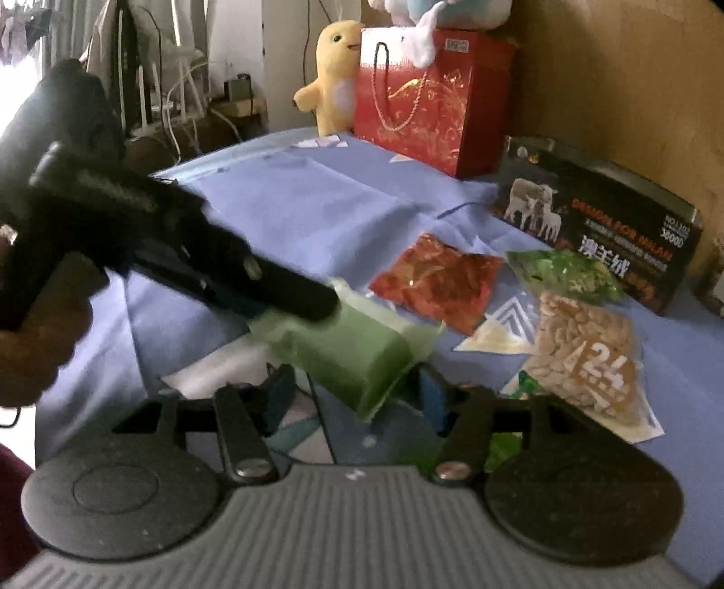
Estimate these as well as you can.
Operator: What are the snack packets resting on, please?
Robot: A blue patterned cloth
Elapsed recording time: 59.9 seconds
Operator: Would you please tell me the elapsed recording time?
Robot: The elapsed recording time is 59.9 seconds.
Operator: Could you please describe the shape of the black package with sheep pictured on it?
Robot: A rectangular box
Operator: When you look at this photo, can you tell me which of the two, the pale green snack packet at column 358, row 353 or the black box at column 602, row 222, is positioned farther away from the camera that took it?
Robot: The black box.
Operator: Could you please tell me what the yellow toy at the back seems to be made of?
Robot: Soft plush fabric
